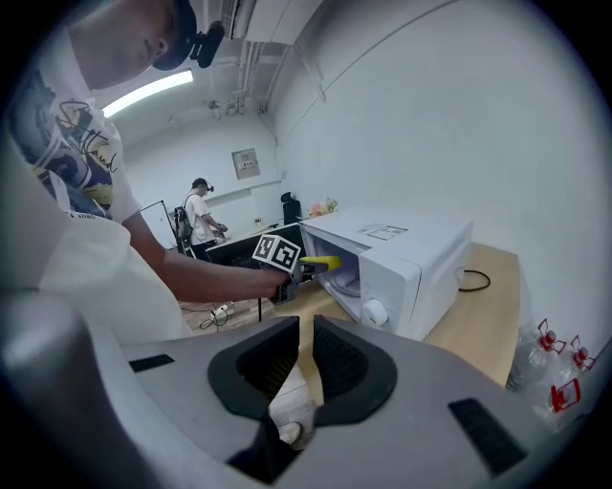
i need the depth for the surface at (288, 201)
2.73 meters

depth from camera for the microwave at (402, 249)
0.18 meters

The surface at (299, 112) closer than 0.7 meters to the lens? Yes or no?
no

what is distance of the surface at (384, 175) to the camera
0.95 meters

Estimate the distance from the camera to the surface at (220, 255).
0.47 meters

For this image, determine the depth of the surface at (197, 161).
2.09 meters

